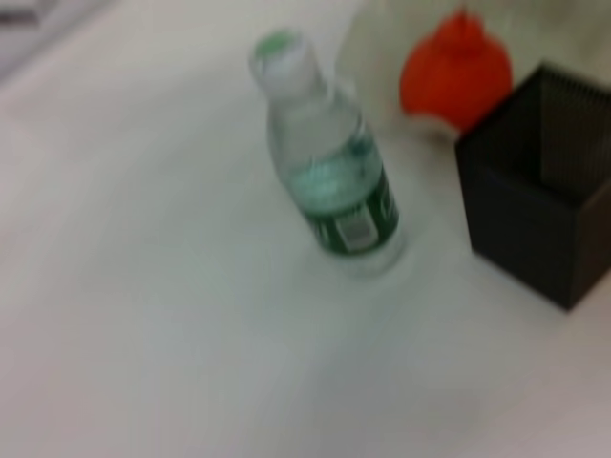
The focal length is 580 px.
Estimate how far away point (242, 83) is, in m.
0.579
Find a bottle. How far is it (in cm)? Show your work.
Location: (326, 157)
Opposite edges: (278, 176), (368, 131)
Apparent size = √((368 - 278)² + (176 - 131)²) = 101 px
Actual size ≈ 5.5 cm
Distance from the camera = focal length × actual size / apparent size = 580 × 5.5 / 101 = 31.6 cm
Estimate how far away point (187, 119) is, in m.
0.571
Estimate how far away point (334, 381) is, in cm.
35.8
